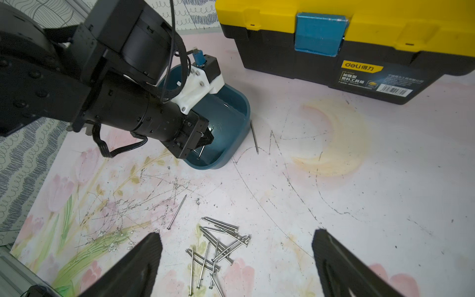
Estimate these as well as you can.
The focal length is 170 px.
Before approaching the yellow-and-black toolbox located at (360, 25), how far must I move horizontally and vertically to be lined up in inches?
right 5.9, up 4.7
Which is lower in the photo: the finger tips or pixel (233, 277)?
pixel (233, 277)
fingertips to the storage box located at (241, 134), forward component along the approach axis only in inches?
8.8
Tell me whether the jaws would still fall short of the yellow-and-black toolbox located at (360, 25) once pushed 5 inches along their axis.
yes
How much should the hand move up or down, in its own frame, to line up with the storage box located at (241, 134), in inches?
down 1.3
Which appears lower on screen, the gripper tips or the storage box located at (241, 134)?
the gripper tips
